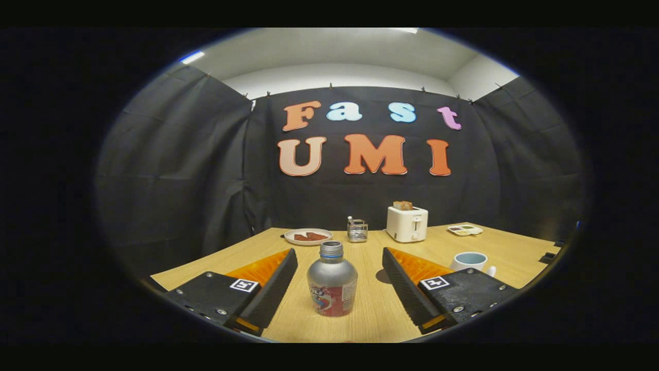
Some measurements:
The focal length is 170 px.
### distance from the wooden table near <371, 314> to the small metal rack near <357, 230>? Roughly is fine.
about 426 millimeters

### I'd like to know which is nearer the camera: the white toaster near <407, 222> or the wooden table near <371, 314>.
the wooden table

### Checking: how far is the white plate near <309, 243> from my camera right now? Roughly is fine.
about 579 millimeters

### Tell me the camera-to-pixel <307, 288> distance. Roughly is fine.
about 301 millimeters

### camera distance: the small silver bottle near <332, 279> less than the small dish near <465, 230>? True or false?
true

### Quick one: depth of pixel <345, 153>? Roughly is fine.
about 893 millimeters

